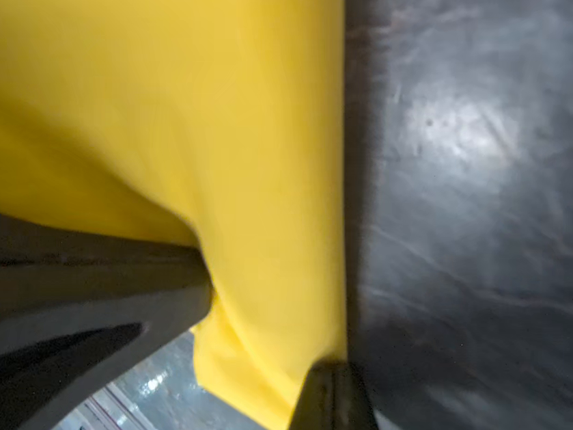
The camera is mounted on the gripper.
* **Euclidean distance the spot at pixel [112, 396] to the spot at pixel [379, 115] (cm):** 22.8
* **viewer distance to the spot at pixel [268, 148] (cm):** 7.9
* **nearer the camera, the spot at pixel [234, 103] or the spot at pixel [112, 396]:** spot at pixel [234, 103]
